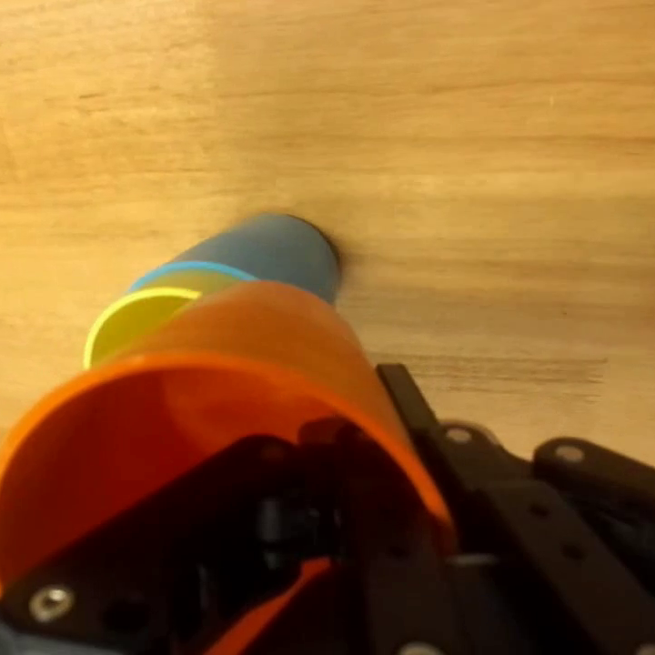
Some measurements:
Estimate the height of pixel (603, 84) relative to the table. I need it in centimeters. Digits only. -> 0.0
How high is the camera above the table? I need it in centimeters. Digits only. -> 26.5
